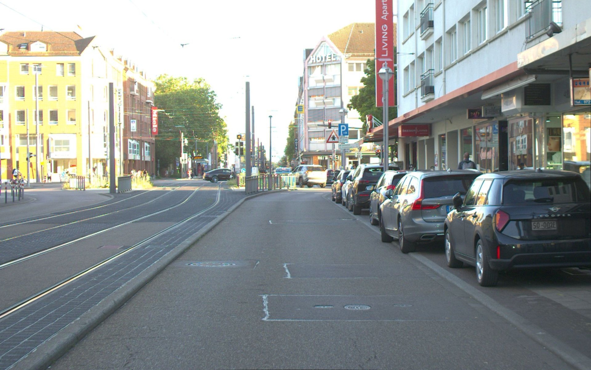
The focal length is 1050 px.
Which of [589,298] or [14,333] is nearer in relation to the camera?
[14,333]

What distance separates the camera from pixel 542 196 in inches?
515

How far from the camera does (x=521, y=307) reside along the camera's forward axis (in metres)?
11.6

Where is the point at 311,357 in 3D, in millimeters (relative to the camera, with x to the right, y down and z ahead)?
(151, 1422, 8590)

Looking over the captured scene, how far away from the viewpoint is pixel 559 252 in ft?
41.8

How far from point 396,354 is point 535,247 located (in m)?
4.46

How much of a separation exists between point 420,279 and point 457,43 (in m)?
28.5

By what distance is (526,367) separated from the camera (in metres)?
8.34

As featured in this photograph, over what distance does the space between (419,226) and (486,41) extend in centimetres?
1904

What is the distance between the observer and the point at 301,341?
30.9 feet

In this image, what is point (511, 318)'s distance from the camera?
1076 cm

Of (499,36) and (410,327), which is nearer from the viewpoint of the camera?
(410,327)

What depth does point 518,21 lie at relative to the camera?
98.7ft

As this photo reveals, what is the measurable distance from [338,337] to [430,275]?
18.8 feet

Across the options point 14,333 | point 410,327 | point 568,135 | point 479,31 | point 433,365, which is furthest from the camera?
point 479,31

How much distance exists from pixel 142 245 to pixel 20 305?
8767mm

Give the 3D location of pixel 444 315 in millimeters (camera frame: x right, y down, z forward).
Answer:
(1578, 1393, 11018)

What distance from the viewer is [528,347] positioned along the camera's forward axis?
9.21 m

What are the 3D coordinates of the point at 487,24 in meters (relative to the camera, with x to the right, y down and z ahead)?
(6.63, -5.31, 35.98)

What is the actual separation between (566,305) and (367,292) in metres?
2.67

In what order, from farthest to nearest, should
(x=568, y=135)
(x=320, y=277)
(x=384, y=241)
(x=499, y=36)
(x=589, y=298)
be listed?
(x=499, y=36)
(x=568, y=135)
(x=384, y=241)
(x=320, y=277)
(x=589, y=298)

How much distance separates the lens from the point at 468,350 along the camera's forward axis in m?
9.04

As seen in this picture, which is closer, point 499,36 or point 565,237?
point 565,237
